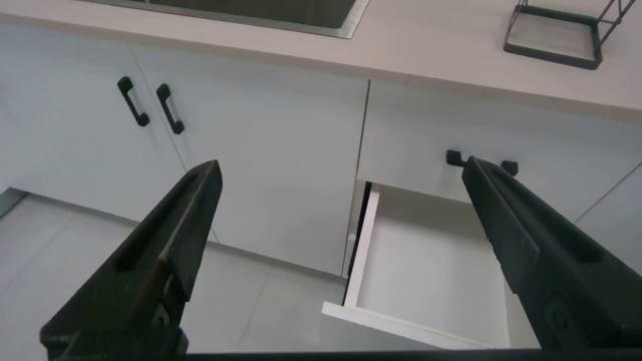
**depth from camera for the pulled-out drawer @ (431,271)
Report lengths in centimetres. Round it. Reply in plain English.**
Depth: 71 cm.

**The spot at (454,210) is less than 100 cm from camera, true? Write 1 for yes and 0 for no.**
1

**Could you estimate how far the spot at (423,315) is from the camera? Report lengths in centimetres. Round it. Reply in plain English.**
That's 65 cm.

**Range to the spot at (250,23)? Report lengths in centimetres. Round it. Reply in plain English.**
Maybe 51 cm.

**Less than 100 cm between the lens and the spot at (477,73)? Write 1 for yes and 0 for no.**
1

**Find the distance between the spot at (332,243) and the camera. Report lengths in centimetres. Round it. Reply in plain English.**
Somewhere near 85 cm.

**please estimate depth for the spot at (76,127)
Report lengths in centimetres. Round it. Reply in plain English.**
75 cm or so.

